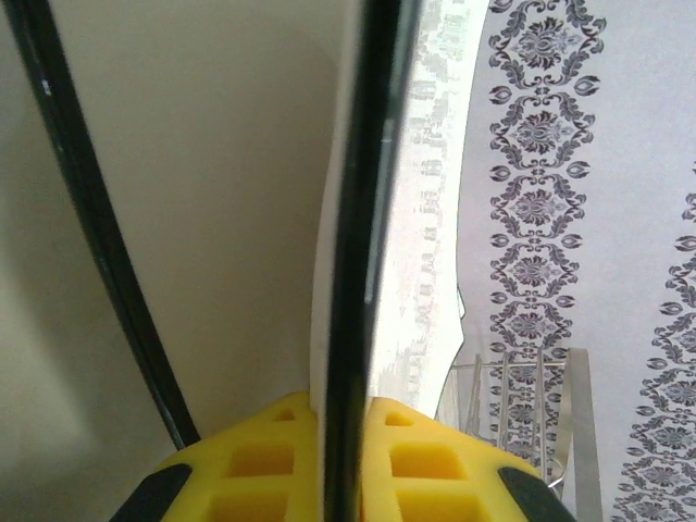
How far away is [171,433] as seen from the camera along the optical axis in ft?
0.293

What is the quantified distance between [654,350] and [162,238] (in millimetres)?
423

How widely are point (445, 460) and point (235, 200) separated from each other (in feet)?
0.250

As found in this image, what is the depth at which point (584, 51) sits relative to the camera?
0.279 m

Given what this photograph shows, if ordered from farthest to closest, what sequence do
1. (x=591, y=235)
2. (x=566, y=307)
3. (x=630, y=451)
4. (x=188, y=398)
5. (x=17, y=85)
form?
1. (x=630, y=451)
2. (x=566, y=307)
3. (x=591, y=235)
4. (x=188, y=398)
5. (x=17, y=85)

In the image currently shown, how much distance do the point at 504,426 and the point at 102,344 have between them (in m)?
0.476

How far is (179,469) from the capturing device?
62 millimetres

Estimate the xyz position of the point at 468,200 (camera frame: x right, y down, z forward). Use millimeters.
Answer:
(107, -54, 358)

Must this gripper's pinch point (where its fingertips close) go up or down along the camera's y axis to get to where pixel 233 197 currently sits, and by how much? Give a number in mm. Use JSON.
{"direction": "up", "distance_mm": 51}

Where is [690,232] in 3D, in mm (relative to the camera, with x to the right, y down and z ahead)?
(256, -24, 311)

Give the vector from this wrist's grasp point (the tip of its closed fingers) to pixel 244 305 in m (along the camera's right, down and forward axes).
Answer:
(-0.027, -0.023, 0.021)

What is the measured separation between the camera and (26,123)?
2.50 inches

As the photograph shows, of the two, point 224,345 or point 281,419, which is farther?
point 224,345

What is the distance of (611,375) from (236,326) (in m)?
0.407

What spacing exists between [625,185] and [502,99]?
110 millimetres

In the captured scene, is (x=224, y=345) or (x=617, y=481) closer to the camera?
(x=224, y=345)

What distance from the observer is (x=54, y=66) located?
66 millimetres

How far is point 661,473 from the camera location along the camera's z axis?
0.430 m

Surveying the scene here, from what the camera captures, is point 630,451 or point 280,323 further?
point 630,451

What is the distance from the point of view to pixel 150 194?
8.5 centimetres

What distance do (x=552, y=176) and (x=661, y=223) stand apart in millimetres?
85

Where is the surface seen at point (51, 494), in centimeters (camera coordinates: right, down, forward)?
(-4.8, 3.8, 7.0)

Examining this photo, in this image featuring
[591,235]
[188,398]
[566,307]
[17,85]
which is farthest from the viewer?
[566,307]

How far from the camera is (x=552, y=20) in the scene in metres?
0.276

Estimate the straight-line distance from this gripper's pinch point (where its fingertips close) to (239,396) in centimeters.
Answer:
3.5

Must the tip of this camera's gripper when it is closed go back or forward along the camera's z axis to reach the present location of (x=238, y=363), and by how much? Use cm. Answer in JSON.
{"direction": "forward", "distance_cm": 2.0}

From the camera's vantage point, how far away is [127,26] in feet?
0.256
